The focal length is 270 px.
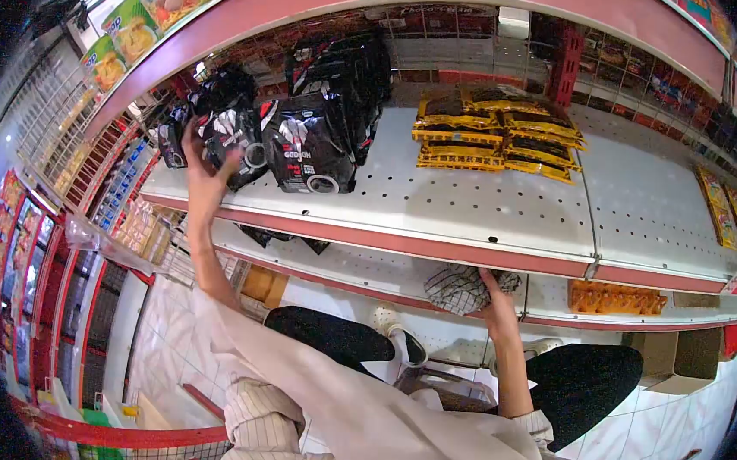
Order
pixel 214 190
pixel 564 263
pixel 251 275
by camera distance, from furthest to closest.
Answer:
1. pixel 251 275
2. pixel 214 190
3. pixel 564 263

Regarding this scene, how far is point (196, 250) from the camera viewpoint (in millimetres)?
302

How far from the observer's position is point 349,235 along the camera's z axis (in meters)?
0.292

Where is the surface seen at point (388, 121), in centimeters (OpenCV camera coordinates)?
(2.8, -15.5, 35.7)

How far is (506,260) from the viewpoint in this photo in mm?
237

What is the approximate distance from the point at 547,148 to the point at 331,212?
256 millimetres

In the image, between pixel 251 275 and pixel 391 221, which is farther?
pixel 251 275

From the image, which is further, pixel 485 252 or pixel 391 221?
pixel 391 221

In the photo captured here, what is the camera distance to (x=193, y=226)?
0.297 m

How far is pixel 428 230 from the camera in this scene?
0.262 m

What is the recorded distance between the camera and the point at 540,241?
0.737 feet

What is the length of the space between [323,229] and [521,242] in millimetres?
214

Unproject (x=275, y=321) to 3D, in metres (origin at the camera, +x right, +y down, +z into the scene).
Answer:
(-0.313, 0.307, 0.817)

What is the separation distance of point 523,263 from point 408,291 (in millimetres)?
312

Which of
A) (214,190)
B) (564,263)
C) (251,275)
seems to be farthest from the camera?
(251,275)

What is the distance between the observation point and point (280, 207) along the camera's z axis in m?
0.318

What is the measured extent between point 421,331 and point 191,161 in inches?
30.99

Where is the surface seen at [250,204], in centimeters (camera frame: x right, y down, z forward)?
(-16.0, -3.5, 33.4)

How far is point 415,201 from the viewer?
0.281 meters

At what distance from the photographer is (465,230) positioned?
251mm

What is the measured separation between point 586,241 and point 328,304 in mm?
839

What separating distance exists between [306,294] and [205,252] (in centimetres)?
67.4
